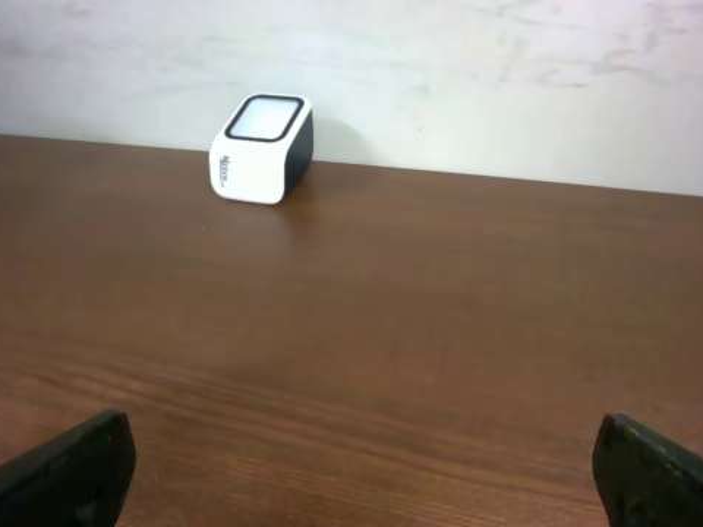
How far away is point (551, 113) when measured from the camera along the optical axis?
53.8 cm

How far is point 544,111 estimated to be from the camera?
539mm

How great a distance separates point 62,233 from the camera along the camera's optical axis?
486 millimetres

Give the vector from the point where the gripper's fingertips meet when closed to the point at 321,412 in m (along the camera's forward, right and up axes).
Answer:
(0.199, -0.020, -0.057)

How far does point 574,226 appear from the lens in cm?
48.3

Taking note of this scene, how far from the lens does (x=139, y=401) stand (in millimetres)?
304

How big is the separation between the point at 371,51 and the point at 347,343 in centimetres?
37.1

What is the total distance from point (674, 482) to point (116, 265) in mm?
450

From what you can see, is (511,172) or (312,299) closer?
(312,299)

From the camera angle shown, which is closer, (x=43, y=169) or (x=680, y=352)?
(x=680, y=352)

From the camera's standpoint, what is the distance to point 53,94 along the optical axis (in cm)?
69.7

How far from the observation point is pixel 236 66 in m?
0.604

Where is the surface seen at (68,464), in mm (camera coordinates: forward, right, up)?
(76, -45, -32)

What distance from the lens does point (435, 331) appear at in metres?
0.354

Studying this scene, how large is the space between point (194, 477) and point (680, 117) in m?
0.579

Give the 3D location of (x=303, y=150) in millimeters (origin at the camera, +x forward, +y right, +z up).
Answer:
(566, -56, 135)

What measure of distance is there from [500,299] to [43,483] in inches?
14.01

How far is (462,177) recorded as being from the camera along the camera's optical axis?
1.931ft

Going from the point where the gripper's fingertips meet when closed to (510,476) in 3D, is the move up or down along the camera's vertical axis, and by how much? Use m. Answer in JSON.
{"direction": "down", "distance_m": 0.081}

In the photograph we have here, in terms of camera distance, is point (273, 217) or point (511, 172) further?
point (511, 172)

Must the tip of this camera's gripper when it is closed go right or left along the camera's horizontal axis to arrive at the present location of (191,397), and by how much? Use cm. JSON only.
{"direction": "left", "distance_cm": 10.4}

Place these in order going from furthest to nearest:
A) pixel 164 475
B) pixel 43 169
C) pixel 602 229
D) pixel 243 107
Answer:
1. pixel 43 169
2. pixel 243 107
3. pixel 602 229
4. pixel 164 475

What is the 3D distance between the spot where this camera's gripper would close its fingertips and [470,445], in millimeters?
202

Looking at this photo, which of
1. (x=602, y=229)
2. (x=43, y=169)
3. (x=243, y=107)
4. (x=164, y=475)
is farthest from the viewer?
(x=43, y=169)

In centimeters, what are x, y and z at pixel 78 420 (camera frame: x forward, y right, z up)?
(29.2, -16.7, -9.6)

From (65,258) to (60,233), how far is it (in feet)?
0.181

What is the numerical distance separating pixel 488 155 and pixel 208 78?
37.4 cm
